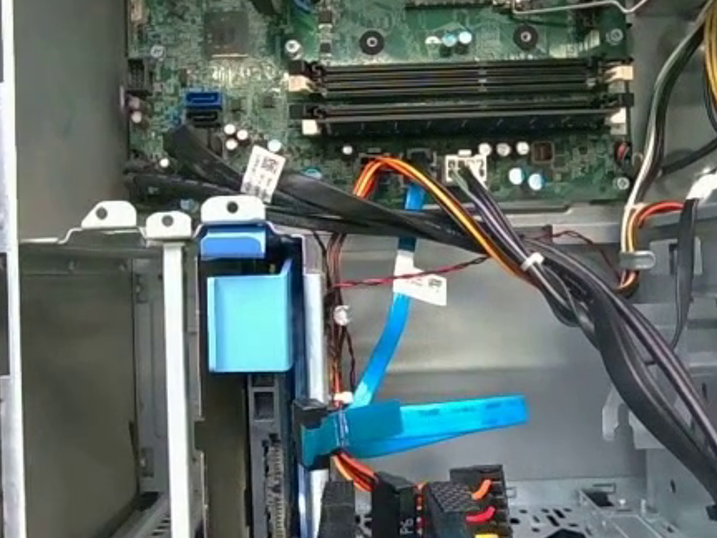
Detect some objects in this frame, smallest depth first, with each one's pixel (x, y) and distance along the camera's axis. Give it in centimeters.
blue plastic drive bracket: [243, 241]; 17.7 cm
silver metal bracket: [218, 210]; 18.1 cm
silver metal bracket: [165, 224]; 18.1 cm
silver metal bracket: [108, 215]; 18.1 cm
blue plastic drive bracket: [249, 321]; 18.1 cm
black RAM slot: [485, 118]; 29.6 cm
black RAM slot: [591, 68]; 31.4 cm
black RAM slot: [510, 85]; 31.7 cm

